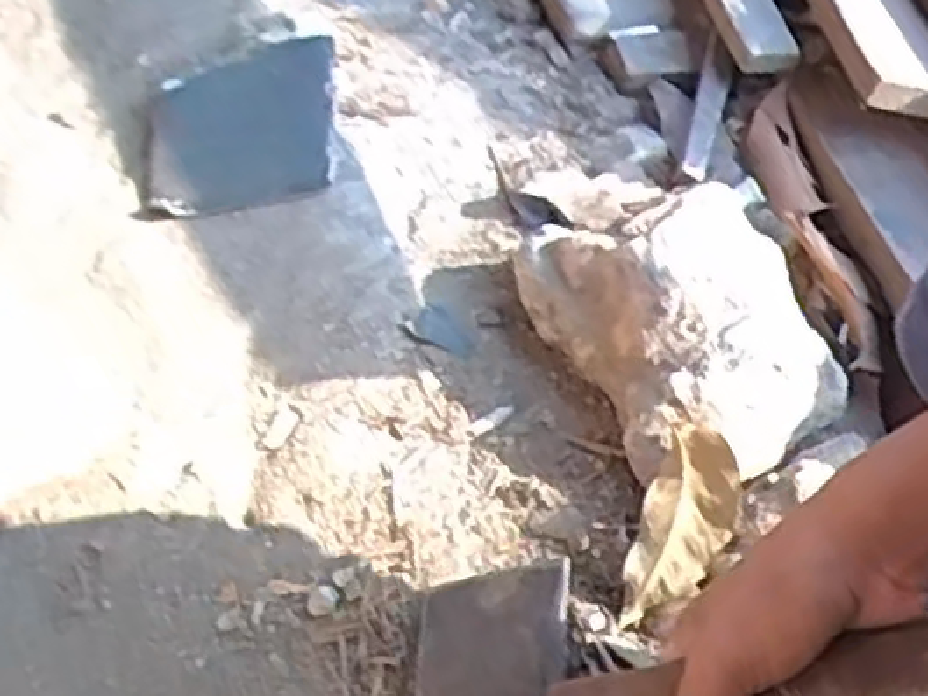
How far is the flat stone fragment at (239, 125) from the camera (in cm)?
68.9
